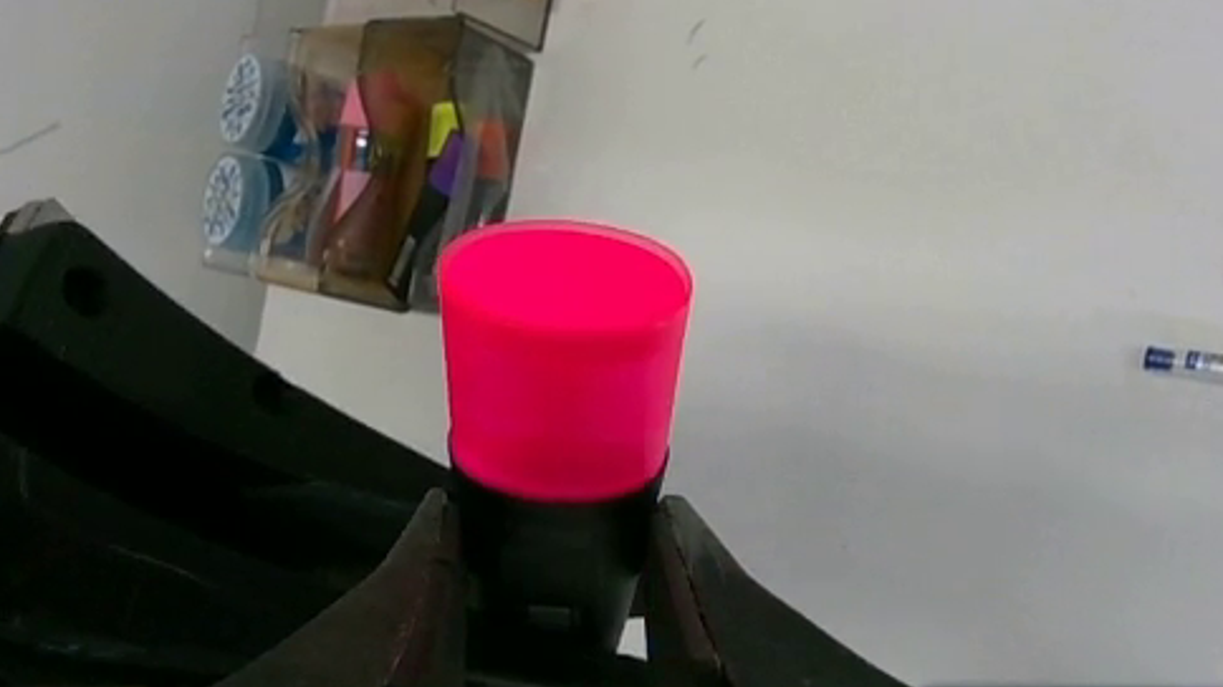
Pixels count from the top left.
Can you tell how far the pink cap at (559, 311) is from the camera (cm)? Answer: 10.0 centimeters
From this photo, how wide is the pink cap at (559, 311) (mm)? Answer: 25 millimeters
